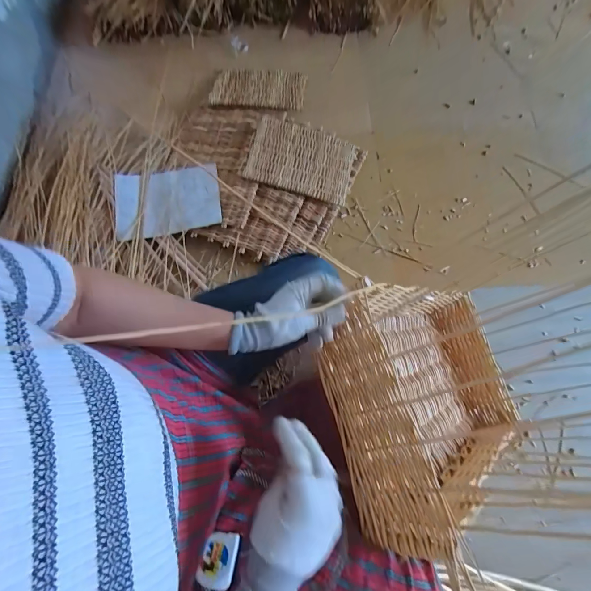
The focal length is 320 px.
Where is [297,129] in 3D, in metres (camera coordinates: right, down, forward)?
(0.005, -0.535, 1.025)

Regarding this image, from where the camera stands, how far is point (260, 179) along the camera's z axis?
0.974 meters

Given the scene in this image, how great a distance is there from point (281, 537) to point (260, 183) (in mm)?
875

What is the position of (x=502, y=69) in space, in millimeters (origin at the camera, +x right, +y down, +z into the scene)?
(810, -885, 1243)

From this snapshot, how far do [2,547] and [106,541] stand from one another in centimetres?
6.2

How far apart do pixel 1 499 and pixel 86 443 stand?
50 millimetres

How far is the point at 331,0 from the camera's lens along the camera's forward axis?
1163mm

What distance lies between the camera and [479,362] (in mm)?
818

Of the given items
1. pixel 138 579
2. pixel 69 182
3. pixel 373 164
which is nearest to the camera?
pixel 138 579

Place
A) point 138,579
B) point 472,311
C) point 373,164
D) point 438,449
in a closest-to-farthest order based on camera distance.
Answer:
point 138,579, point 438,449, point 472,311, point 373,164

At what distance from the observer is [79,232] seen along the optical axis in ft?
3.042

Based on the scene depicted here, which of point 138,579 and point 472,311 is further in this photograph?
point 472,311

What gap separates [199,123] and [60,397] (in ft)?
3.660

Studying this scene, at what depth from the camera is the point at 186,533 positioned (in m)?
0.321

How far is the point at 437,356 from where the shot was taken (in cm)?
80.3

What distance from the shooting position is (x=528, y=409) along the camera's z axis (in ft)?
2.769

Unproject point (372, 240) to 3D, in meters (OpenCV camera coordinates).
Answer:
(0.238, -0.171, 0.984)

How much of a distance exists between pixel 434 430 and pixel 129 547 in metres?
0.594

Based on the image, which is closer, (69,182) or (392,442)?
(392,442)

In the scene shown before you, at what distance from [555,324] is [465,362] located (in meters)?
0.293

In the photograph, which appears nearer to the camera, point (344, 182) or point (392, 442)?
point (392, 442)

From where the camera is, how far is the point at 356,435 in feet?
1.478

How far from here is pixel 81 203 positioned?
0.934 metres
